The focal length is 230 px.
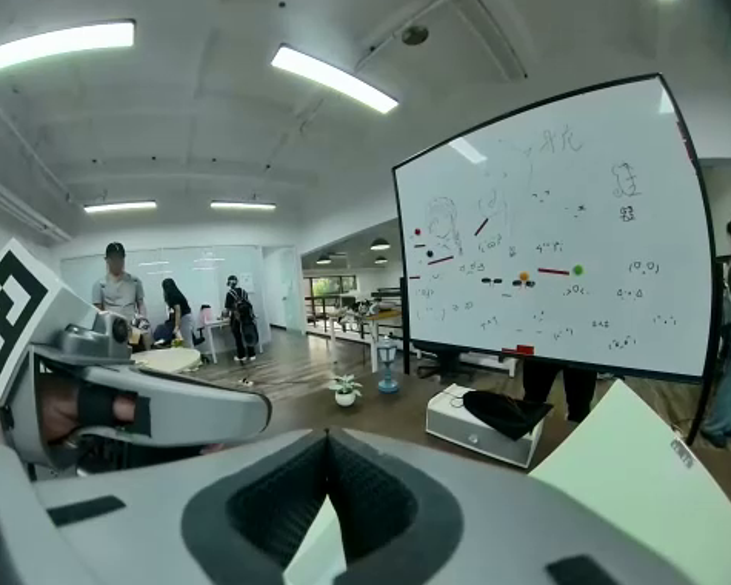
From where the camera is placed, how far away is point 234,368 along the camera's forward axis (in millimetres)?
3402

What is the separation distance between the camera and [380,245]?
15.735ft

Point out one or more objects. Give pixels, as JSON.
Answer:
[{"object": "slant", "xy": [637, 504]}]

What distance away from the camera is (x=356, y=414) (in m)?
0.617

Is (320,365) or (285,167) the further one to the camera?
(285,167)

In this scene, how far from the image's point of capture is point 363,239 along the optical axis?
202.81 inches

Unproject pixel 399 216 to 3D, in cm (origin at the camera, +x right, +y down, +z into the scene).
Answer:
(17.6, -38.7, 117.6)

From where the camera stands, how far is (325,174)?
4.868 meters

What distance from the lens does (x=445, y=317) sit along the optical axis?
3.349ft

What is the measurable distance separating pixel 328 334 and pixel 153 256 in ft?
14.272

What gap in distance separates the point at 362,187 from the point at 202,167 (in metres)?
2.981

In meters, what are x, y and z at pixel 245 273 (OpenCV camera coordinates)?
(-2.805, -0.500, 5.016)

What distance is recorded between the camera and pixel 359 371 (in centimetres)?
311.5

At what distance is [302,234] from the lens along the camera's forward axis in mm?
5844

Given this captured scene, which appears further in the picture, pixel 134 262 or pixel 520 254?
pixel 134 262

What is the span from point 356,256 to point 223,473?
5.637 meters

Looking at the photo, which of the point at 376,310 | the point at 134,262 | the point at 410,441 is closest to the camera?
the point at 410,441

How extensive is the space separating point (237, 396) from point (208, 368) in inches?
173.16
